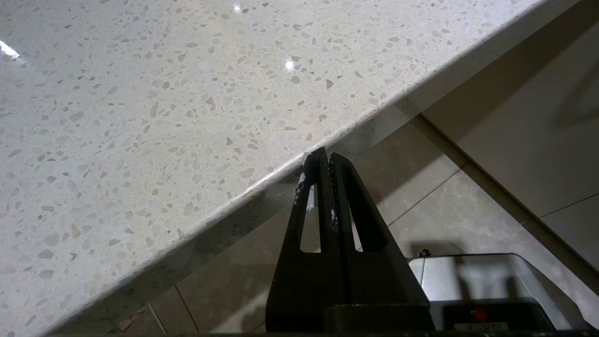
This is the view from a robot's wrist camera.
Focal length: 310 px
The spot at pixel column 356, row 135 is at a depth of 13.6cm.
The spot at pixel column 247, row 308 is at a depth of 87.7cm.
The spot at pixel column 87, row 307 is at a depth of 10.2cm.
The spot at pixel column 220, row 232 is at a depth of 12.0cm.
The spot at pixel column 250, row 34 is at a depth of 15.7cm.
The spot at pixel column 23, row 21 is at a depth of 17.4cm.
